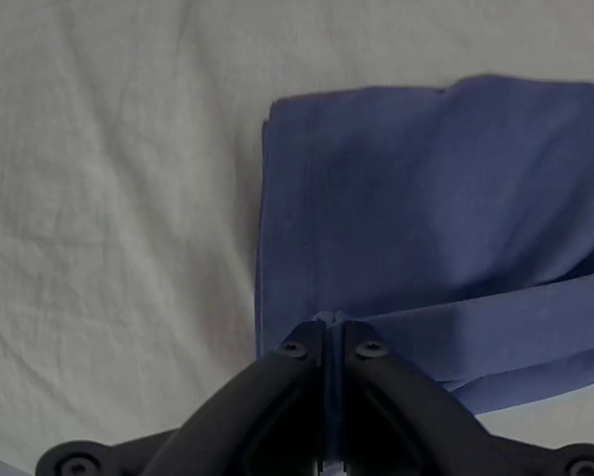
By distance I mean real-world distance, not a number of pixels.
Q: How far is the spot at pixel (512, 335) to the spot at pixel (364, 0)?
A: Approximately 8 in
Q: Estimate how far from the lens the spot at pixel (523, 303) is.
A: Approximately 4 in
Q: What depth does the camera see the spot at pixel (364, 0) at?
A: Approximately 7 in
Q: What's the spatial distance between the spot at pixel (523, 303) and the spot at pixel (201, 294)?
A: Approximately 5 in
Q: how far the spot at pixel (416, 8) from the spot at pixel (161, 178)
A: Approximately 7 in
Q: Check: the spot at pixel (201, 294) nearer than 8 in to camera? Return a boolean.
A: True
Q: Need depth of the spot at pixel (90, 275) from the camera.
A: Approximately 6 in
